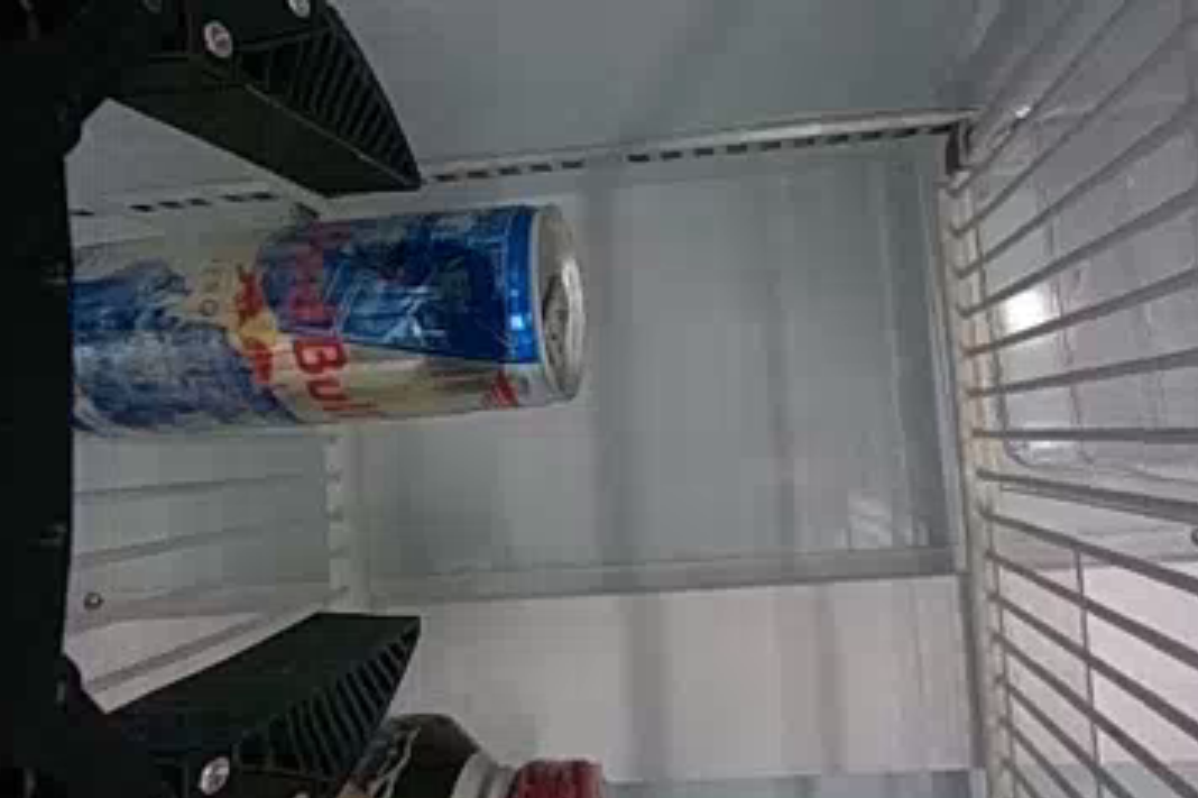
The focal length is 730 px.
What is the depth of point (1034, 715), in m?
0.259
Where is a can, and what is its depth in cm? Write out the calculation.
Location: (402, 314)
Endpoints: (317, 223), (334, 421)
Apparent size = sqrt((334 - 317)**2 + (421 - 223)**2) = 199 px
Physical size ~ 4.9 cm
Depth = focal length * physical size / apparent size = 730 * 4.9 / 199 = 18.0 cm
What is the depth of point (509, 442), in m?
0.345
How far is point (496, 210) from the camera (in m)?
0.181
